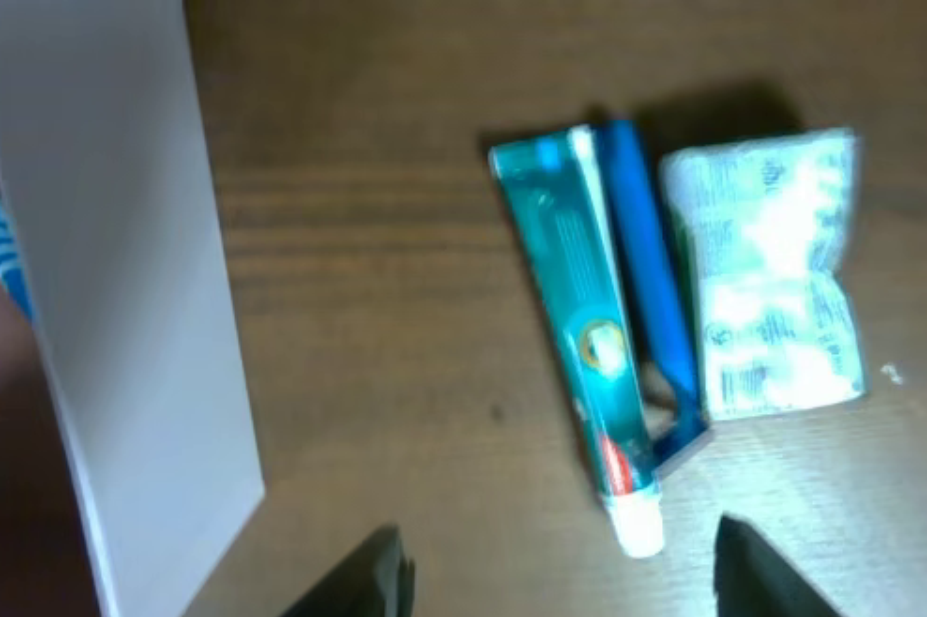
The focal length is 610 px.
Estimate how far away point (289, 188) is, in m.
0.197
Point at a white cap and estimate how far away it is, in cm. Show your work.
Pixel: (637, 516)
Edges: (615, 530), (661, 520)
Span in the image = sqrt((661 - 615)^2 + (530 - 520)^2) = 47 px
Real span ≈ 1.7 cm
Distance from the camera = focal length * real span / span in the image = 610 * 1.7 / 47 = 22.1 cm
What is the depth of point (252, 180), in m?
0.195
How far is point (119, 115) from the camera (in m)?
0.138
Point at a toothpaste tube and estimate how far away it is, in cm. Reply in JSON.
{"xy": [545, 167], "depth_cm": 19.6}
